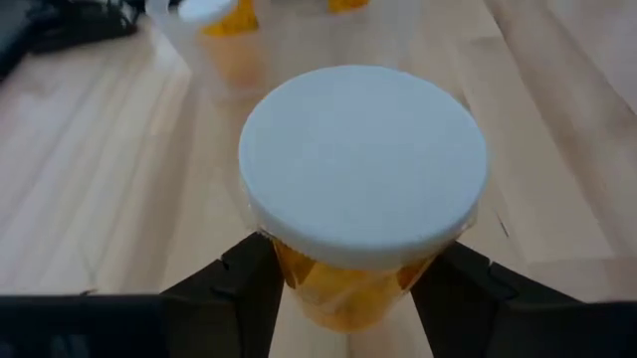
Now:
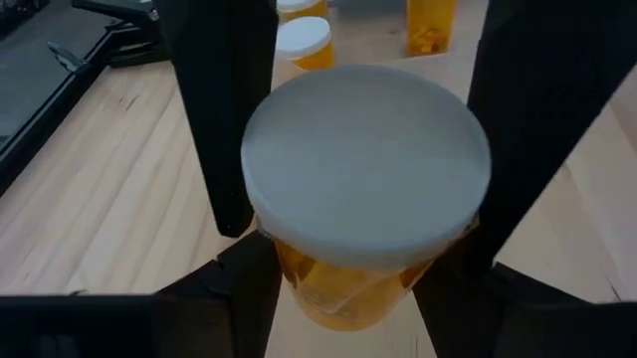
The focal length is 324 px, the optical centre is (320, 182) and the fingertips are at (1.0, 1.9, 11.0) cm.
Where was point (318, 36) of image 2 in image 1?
[225, 2]
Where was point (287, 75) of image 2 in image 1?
[202, 43]
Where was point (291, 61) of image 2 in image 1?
[202, 31]
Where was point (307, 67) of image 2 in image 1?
[220, 33]
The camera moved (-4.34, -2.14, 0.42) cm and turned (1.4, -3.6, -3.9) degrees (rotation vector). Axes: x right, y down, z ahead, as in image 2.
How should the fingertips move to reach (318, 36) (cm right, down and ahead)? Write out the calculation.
In image 1: (225, 2)
Lens distortion: small
Corrected for the turn = (225, 2) rotated by (-1.4, 3.6, 3.9) degrees = (260, 10)
Shift in x = 260 − 318 = -58 px
Pixels from centre = 260 − 320 = -60 px
Depth = (focal length × move right − pixels from centre × move ahead) / shift = (324 × (-4.34) − (-60) × 0.42) / (-58) = (-1406.16 − (-25.2)) / (-58) = -1380.96 / (-58) = 23.8 cm
Right of the camera = (x − centre x) × depth / focal length = (318 − 320) × 23.8 / 324 = -0.1 cm
Down from the camera = (y − centre y) × depth / focal length = (36 − 182) × 23.8 / 324 = -10.7 cm
Offset = (right, down, depth) − fingertips = (-0.1, -10.7, 23.8) − (1.0, 1.9, 11.0) = (-1.1, -12.6, 12.8) cm
Between the fingers? no
